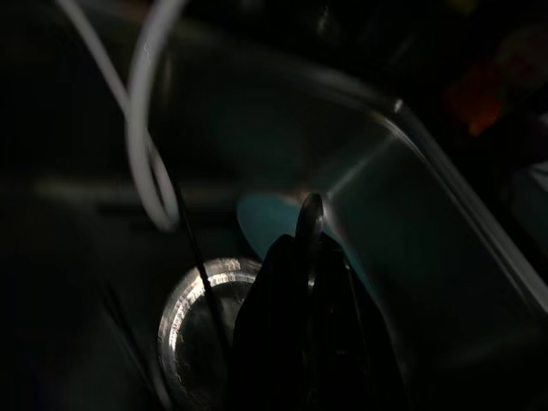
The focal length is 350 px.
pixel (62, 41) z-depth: 9.3 in.
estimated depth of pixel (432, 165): 17.5 in.
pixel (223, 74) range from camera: 12.6 in.
